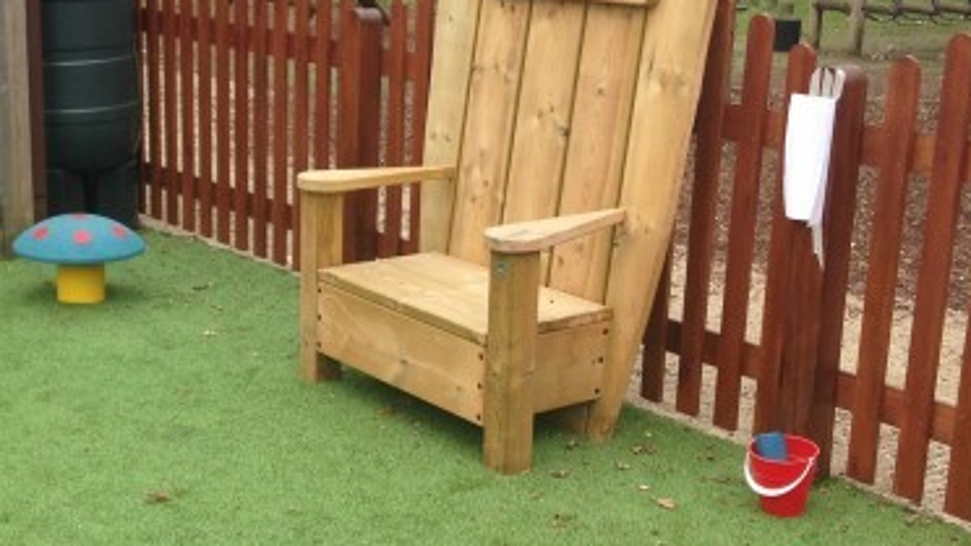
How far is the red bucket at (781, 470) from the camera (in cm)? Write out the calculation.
Edge pixels: (781, 432), (781, 518)
Physical size: about 23.7 cm
Size in pixels = 518 - 432 = 86 px
Focal length: about 1310 px
Depth = focal length * physical size / size in pixels = 1310 * 23.7 / 86 = 361.0 cm
